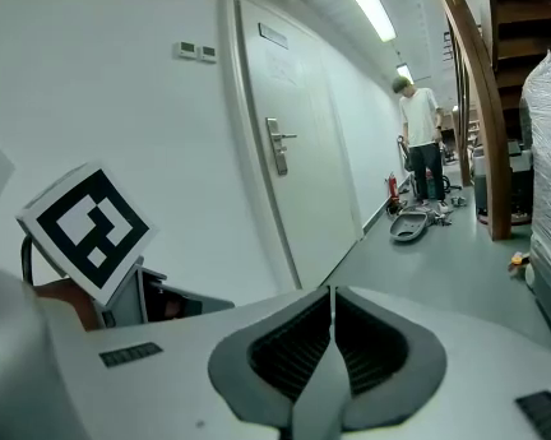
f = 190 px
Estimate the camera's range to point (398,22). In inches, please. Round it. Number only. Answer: 58
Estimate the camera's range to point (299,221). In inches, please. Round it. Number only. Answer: 50
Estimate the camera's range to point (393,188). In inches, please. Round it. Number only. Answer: 104
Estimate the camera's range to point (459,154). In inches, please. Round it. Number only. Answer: 83
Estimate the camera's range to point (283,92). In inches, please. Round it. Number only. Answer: 45
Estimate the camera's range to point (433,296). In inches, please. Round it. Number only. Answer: 34
